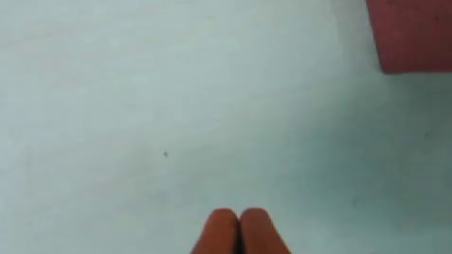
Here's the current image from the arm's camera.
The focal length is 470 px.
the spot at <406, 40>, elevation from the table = 2.4 centimeters.
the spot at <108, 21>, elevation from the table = 0.0 centimeters.
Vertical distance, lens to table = 17.0 centimeters.
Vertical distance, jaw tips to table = 5.8 centimeters.
